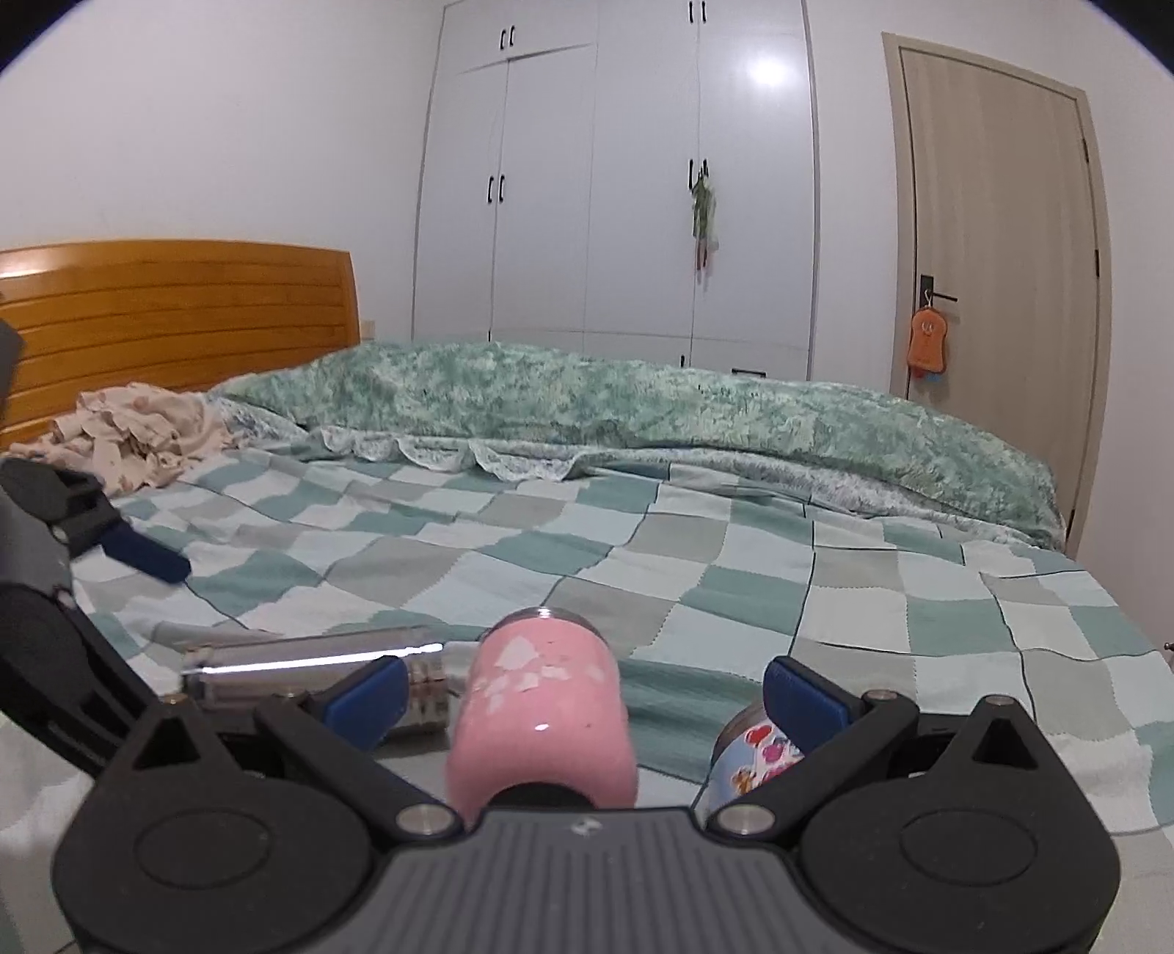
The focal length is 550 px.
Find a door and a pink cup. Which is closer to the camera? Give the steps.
Door: at (1006, 258), depth ~ 128.7 cm
Pink cup: at (542, 719), depth ~ 19.8 cm
Compare the depths: 19.8 < 128.7
Closer to the camera: pink cup
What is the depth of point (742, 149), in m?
1.541
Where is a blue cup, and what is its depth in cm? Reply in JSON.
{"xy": [756, 755], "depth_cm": 19.0}
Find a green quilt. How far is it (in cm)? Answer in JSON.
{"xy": [662, 411], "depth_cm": 81.2}
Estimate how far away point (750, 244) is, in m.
1.648
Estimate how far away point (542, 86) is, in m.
1.711
